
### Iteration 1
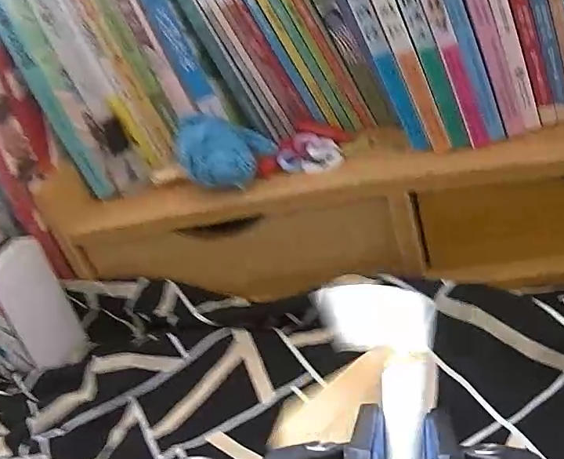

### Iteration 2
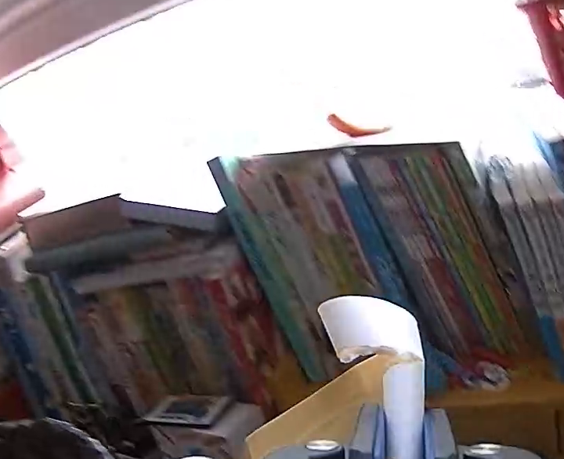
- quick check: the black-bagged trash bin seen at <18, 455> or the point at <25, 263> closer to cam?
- the black-bagged trash bin seen at <18, 455>
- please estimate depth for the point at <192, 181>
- 58.0 centimeters
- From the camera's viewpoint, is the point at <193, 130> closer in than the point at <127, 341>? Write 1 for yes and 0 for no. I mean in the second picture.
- 0
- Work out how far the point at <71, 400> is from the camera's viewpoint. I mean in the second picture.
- 65.8 centimeters
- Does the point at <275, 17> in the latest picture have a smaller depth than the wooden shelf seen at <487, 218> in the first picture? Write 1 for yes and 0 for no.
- 0
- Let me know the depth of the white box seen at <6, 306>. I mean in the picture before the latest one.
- 38.9 centimeters
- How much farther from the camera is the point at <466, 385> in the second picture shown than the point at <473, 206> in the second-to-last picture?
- 14.5 centimeters
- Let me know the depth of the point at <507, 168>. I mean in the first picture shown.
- 30.6 centimeters
